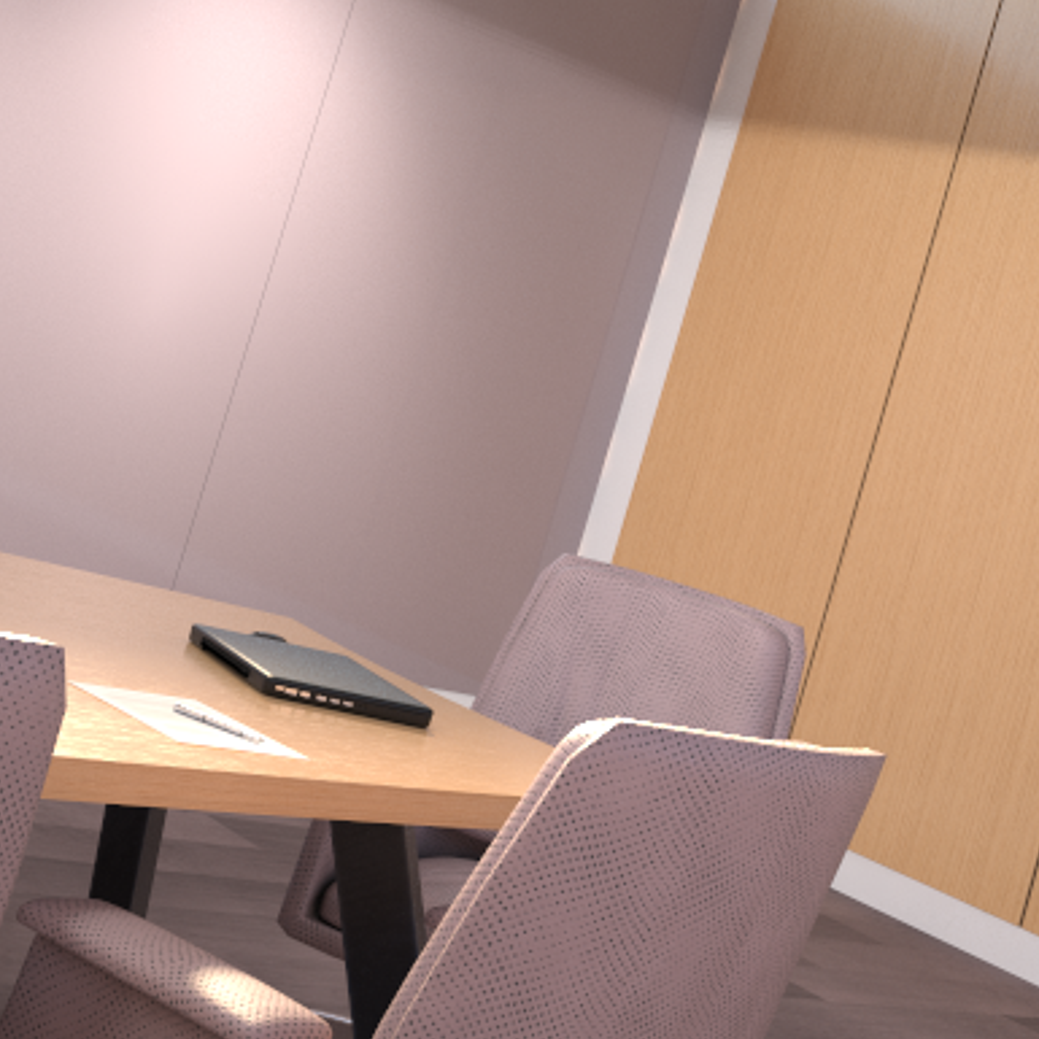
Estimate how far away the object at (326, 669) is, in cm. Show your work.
Edges: (191, 642), (430, 710)
Actual span ~ 32.0 cm
Span in the image = sqrt((430 - 191)**2 + (710 - 642)**2) = 248 px
Focal length ~ 2390 px
Distance = focal length * actual span / span in the image = 2390 * 32.0 / 248 = 308.4 cm
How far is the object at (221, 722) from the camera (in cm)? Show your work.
Edges: (175, 703), (260, 742)
Actual span ~ 10.1 cm
Span in the image = sqrt((260 - 175)**2 + (742 - 703)**2) = 94 px
Distance = focal length * actual span / span in the image = 2390 * 10.1 / 94 = 256.8 cm
